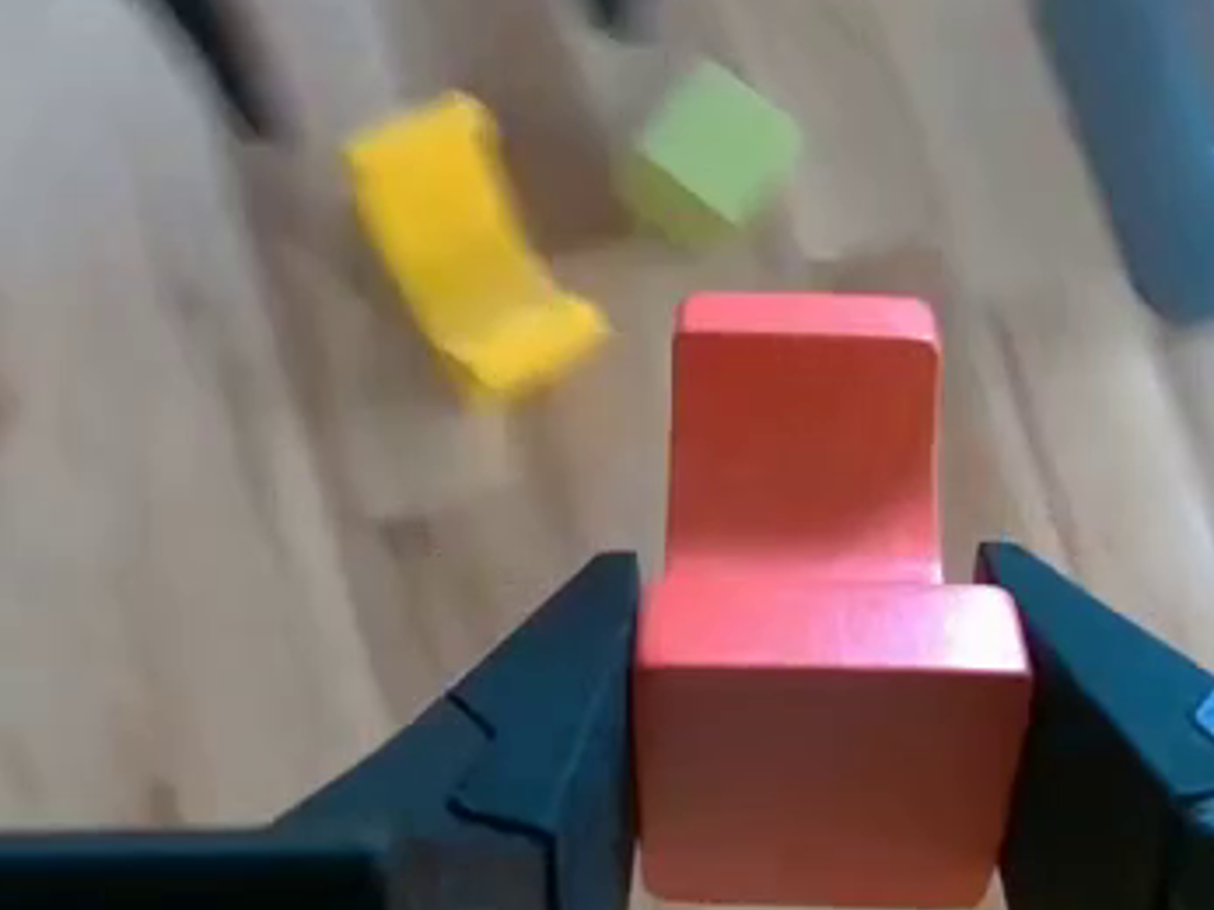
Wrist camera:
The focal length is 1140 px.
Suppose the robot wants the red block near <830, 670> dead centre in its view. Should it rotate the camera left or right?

Right

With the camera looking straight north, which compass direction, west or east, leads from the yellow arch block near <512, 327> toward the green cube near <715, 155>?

East

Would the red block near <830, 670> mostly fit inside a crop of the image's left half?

No

